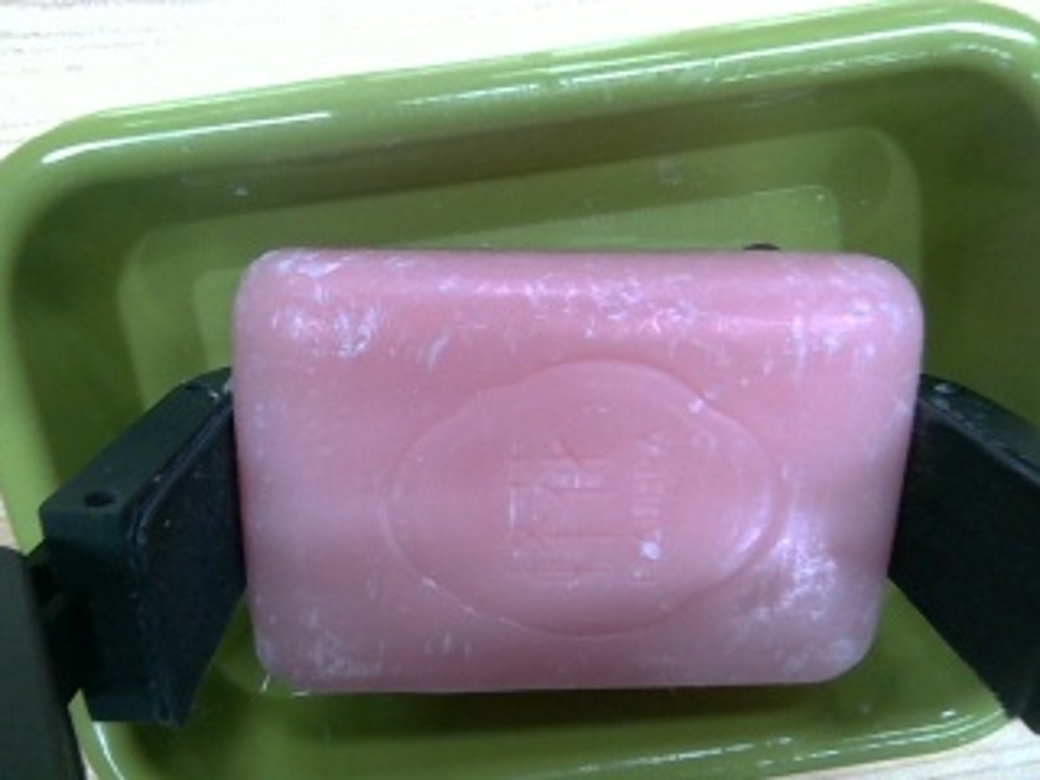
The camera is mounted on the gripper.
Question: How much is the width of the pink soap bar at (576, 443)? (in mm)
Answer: 46 mm.

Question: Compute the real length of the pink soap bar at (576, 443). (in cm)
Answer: 6.9 cm.

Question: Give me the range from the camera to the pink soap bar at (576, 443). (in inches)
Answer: 2.7 in.

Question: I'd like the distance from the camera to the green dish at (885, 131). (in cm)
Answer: 9.2 cm.

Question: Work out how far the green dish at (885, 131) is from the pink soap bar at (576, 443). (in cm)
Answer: 6.3 cm.

